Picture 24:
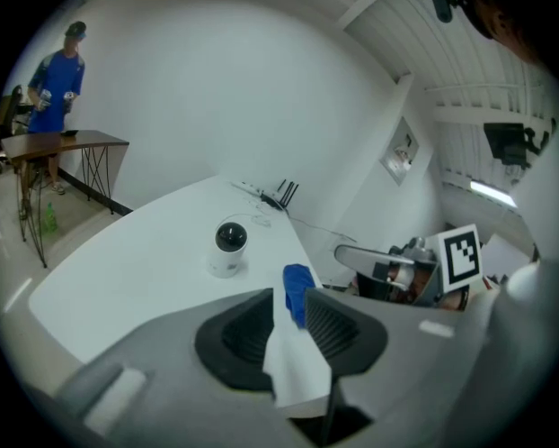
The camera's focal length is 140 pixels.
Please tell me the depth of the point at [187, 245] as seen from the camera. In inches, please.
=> 11.1 in
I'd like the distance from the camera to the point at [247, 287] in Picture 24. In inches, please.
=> 10.8 in
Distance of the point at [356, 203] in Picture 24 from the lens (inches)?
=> 43.5 in
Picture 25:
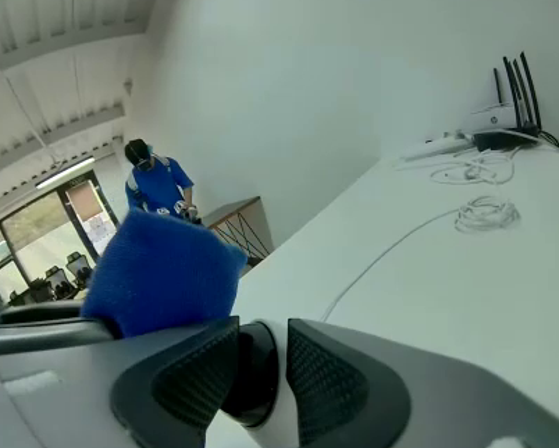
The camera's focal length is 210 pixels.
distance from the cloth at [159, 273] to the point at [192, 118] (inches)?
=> 74.4 in
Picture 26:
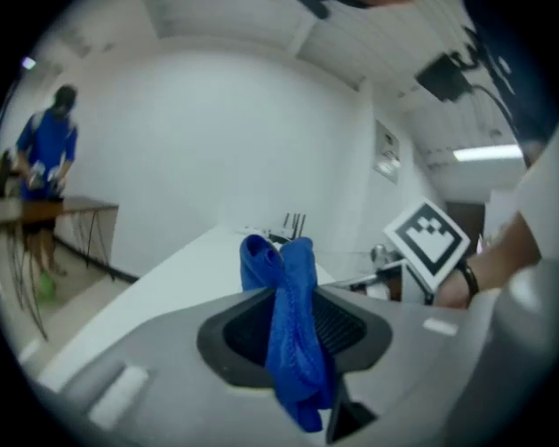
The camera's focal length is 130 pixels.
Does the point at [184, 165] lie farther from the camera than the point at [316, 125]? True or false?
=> False
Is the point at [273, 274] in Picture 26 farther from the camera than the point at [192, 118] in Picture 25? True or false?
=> False
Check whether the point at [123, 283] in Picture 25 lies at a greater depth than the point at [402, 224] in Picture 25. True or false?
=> False
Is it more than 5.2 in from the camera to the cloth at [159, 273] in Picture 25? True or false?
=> False
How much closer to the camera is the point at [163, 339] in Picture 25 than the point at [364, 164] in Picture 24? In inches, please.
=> 37.7 in
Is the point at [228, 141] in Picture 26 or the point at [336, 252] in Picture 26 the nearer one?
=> The point at [228, 141] in Picture 26
